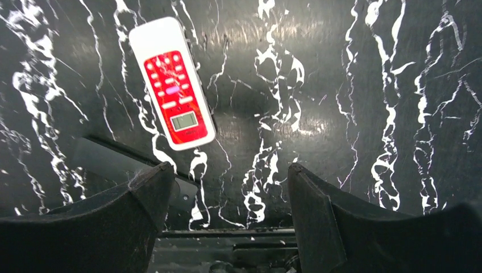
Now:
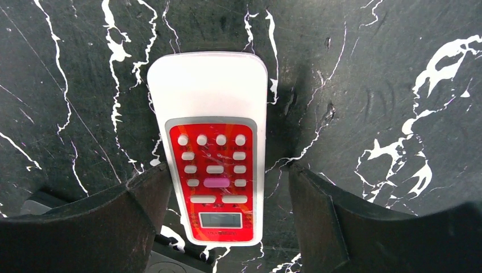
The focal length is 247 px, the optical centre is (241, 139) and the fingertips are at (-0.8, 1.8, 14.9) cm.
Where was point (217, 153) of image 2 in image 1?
[168, 69]
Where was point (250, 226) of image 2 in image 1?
[203, 121]
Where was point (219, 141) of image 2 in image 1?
[166, 62]
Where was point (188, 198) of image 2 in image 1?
[162, 106]
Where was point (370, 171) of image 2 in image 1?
[265, 71]
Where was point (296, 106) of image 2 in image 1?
[209, 42]
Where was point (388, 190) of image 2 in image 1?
[283, 83]
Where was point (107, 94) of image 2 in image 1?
[118, 60]
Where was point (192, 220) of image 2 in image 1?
[168, 126]
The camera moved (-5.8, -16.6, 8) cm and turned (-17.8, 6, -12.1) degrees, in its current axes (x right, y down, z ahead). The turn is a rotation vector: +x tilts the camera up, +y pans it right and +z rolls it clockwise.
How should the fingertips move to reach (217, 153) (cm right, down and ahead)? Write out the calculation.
Same point in image 1: (168, 69)
Lens distortion: small
Without the rotation = (168, 69) rotated by (17.8, -6, 12.1) degrees = (153, -51)
Shift in y = -51 - 153 = -204 px
Pixels from centre = -51 - 139 = -190 px
Depth = (focal length × move down - pixels from centre × move ahead) / shift = (247 × (-16.6) - (-190) × 8) / (-204) = (-4100.2 - (-1520)) / (-204) = -2580.2 / (-204) = 12.6 cm
Right of the camera = (x - centre x) × depth / focal length = (217 - 241) × 12.6 / 247 = -1.2 cm
Down from the camera = (y - centre y) × depth / focal length = (153 - 139) × 12.6 / 247 = 0.7 cm
Offset = (right, down, depth) - fingertips = (-1.2, 0.7, 12.6) - (-0.8, 1.8, 14.9) = (-0.4, -1.1, -2.3) cm
Would the fingertips close on that exact spot? no
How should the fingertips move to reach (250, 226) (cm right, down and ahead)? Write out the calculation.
Same point in image 1: (203, 121)
Lens distortion: small
Without the rotation = (203, 121) rotated by (17.8, -6, 12.1) degrees = (186, 27)
Shift in y = 27 - 226 = -199 px
Pixels from centre = 27 - 139 = -112 px
Depth = (focal length × move down - pixels from centre × move ahead) / shift = (247 × (-16.6) - (-112) × 8) / (-199) = (-4100.2 - (-896)) / (-199) = -3204.2 / (-199) = 16.1 cm
Right of the camera = (x - centre x) × depth / focal length = (250 - 241) × 16.1 / 247 = 0.6 cm
Down from the camera = (y - centre y) × depth / focal length = (226 - 139) × 16.1 / 247 = 5.7 cm
Offset = (right, down, depth) - fingertips = (0.6, 5.7, 16.1) - (-0.8, 1.8, 14.9) = (1.4, 3.9, 1.2) cm
Would the fingertips close on that exact spot? no
